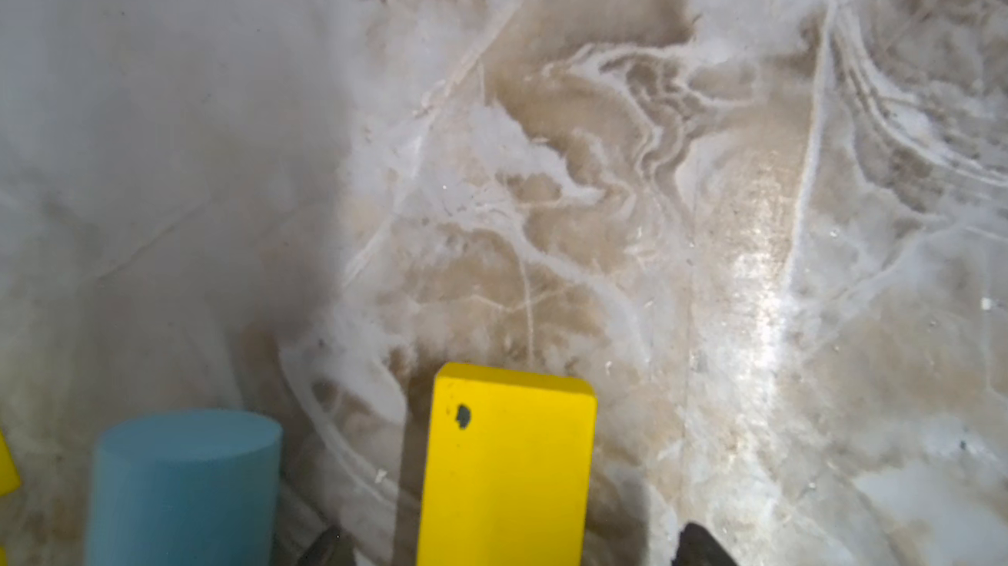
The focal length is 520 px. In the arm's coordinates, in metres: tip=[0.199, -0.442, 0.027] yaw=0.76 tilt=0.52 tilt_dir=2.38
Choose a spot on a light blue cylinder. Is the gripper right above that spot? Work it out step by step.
Light blue cylinder: pixel (179, 545)
Spot straight below the gripper: (516, 552)
Offset right in the image ≈ -0.054 m
Offset up in the image ≈ 0.007 m
Image right, in the arm's axes = (cos(yaw), sin(yaw)) = (cos(0.76), sin(0.76)) = (0.725, 0.689)
Image up, in the arm's axes = (-sin(yaw), cos(yaw)) = (-0.689, 0.725)
Move = offset right × image right + offset up × image up = -0.054 × (0.725, 0.689) + 0.007 × (-0.689, 0.725) = (-0.044, -0.032) m
New position = tip + move = (0.199, -0.442) + (-0.044, -0.032) = (0.155, -0.474) m
Distance to move = √((-0.044)² + (-0.032)²) = 0.054 m
Lined up (within 0.02 m)? 0.054 ≥ 0.02, so no
